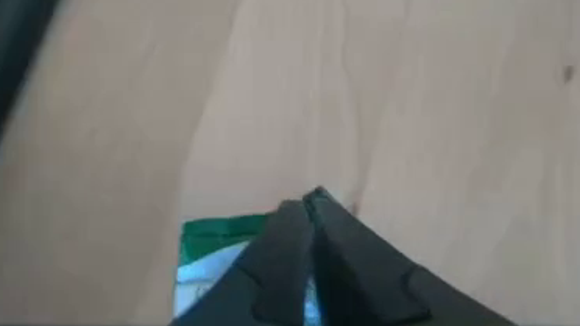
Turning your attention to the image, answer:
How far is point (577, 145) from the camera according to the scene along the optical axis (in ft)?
0.457

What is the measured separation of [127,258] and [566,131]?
4.70 inches

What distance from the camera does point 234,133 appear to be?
128 mm

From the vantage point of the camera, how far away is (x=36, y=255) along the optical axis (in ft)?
0.380

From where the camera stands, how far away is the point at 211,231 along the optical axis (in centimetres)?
12.2

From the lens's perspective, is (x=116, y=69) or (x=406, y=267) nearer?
(x=406, y=267)

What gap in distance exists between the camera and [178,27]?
0.431 ft

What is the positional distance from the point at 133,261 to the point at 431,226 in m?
0.074

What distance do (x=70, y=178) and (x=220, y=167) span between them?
37mm

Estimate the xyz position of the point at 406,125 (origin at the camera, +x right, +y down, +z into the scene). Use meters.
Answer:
(0.030, -0.010, 0.134)

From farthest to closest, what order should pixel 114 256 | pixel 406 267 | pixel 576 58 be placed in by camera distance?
1. pixel 576 58
2. pixel 114 256
3. pixel 406 267

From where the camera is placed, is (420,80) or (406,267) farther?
(420,80)

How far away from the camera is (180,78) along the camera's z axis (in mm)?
129

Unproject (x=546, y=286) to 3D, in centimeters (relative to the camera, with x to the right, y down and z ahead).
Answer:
(6.4, 3.1, 13.1)

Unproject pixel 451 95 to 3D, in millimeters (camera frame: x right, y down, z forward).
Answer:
(43, -18, 137)

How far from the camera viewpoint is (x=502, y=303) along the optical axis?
128mm

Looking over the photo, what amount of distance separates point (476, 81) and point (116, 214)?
0.331 feet

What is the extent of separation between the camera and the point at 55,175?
12.0cm

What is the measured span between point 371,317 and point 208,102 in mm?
80

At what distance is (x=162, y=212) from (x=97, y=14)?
0.056 m

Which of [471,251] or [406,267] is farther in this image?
[471,251]

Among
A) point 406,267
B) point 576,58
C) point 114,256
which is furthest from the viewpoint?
point 576,58

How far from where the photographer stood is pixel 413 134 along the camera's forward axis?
134 mm
